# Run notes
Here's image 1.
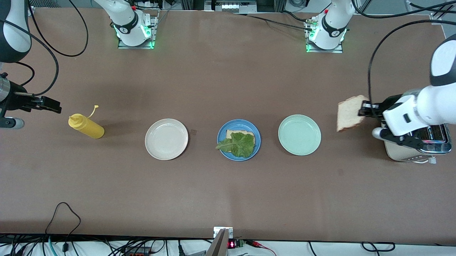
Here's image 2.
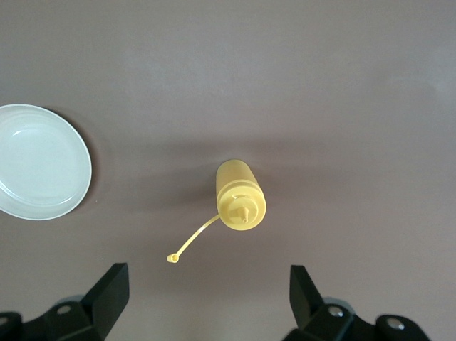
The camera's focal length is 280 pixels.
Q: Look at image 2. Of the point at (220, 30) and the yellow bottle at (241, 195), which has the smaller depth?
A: the yellow bottle at (241, 195)
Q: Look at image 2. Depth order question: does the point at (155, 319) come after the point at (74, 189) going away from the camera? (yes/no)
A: yes
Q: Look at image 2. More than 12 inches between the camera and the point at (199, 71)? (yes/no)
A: yes
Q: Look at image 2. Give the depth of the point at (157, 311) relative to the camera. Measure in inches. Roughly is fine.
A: ~22 inches
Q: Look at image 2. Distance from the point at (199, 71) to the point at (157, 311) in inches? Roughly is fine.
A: ~19 inches
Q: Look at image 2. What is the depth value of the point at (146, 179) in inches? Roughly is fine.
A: ~20 inches
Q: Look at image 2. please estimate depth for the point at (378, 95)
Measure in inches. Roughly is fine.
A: ~19 inches
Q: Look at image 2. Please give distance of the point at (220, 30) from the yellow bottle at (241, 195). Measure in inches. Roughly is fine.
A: ~11 inches
